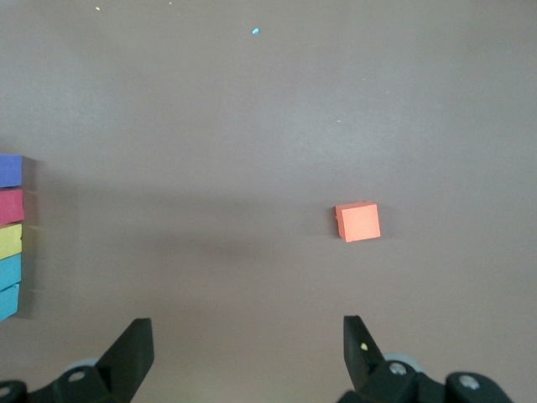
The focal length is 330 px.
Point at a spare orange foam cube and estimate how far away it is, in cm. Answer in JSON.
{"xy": [359, 222], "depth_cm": 56.4}
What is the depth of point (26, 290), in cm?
65.8
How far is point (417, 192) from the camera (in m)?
0.61
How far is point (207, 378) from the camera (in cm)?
67.2
